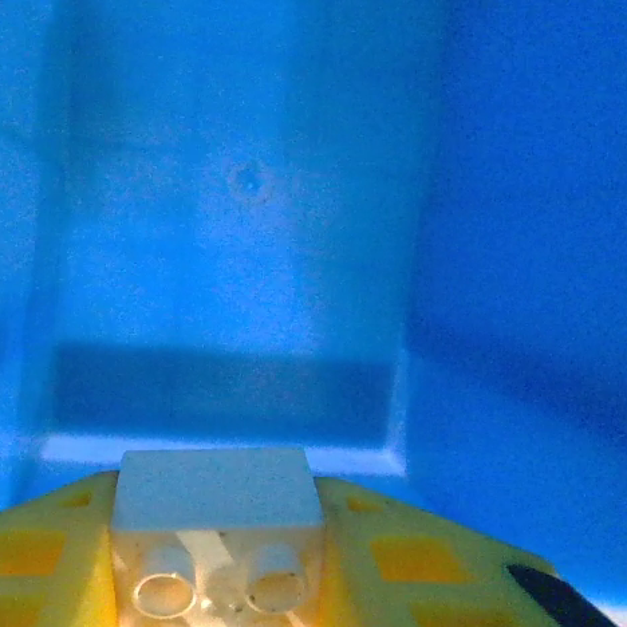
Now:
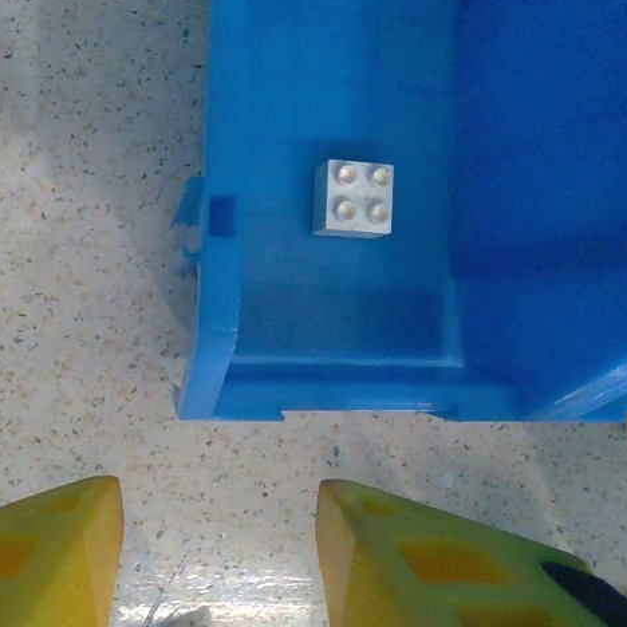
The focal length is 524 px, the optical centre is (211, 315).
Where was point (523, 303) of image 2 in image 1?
[483, 432]
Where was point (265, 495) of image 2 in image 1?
hidden
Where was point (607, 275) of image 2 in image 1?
[608, 455]
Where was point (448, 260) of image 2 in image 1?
[404, 323]
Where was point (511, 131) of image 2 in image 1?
[503, 165]
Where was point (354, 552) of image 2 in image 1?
on the gripper
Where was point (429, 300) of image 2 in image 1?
[372, 376]
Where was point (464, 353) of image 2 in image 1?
[408, 454]
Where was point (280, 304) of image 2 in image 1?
[164, 374]
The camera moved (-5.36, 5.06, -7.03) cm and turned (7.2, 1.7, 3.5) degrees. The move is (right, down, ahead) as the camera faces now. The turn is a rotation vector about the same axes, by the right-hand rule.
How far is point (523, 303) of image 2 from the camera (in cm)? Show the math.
In image 1: (483, 432)
Lens distortion: small
Without the rotation = (483, 432) rotated by (-7.2, -1.7, -3.5) degrees = (481, 484)
Disparity in y = 484 - 303 = 181 px
Pixels from centre = 484 - 315 = 169 px
Depth = (focal length * move down - pixels from centre * move ahead) / disparity = (524 * 5.06 - 169 * (-7.03)) / 181 = (2651.44 - (-1188.07)) / 181 = 3839.51 / 181 = 21.2 cm
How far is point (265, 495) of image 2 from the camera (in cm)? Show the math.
In image 1: hidden, so can't triangulate
Estimated depth: about 25.6 cm
